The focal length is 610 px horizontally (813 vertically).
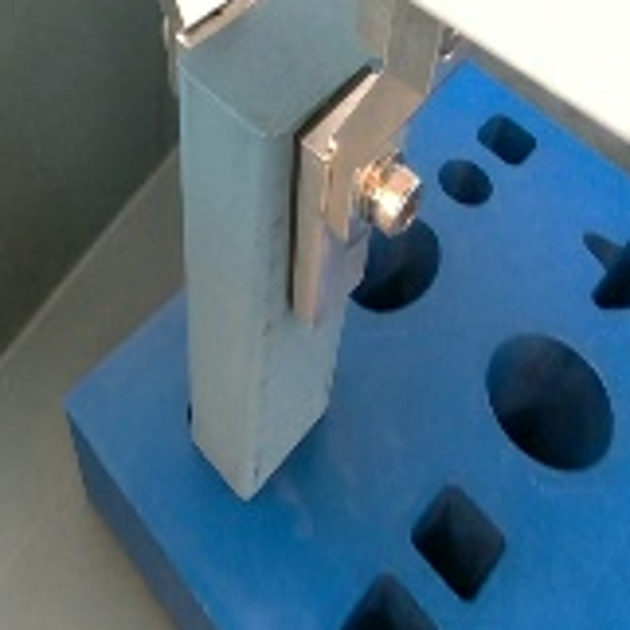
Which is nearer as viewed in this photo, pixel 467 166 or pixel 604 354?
pixel 604 354

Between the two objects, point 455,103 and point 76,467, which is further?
point 455,103

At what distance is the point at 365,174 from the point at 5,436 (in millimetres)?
186

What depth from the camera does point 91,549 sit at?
0.215m

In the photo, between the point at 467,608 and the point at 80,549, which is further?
the point at 80,549

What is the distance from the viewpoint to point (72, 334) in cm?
26.1

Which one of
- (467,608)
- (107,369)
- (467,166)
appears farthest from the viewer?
(467,166)

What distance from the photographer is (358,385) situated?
20.8 cm

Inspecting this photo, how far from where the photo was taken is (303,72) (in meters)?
0.119

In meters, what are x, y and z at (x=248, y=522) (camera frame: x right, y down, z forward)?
(-0.020, 0.046, 0.178)

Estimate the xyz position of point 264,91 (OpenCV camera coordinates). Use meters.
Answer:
(-0.010, -0.031, 0.115)

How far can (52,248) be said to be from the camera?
10.46 inches

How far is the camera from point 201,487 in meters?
0.182

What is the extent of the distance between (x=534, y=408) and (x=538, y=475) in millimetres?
52

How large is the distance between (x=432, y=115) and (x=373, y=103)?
7.21 inches

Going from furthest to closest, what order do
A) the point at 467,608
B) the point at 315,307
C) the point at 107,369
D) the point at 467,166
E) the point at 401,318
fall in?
1. the point at 467,166
2. the point at 401,318
3. the point at 107,369
4. the point at 467,608
5. the point at 315,307

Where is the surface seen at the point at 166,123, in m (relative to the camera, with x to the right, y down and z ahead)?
(-0.078, -0.076, 0.319)

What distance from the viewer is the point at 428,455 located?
7.82 inches

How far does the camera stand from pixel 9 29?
0.226 meters

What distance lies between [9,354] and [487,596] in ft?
0.661

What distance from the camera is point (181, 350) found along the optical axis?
0.205 meters

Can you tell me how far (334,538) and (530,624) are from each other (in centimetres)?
5.7

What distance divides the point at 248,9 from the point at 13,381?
6.97 inches
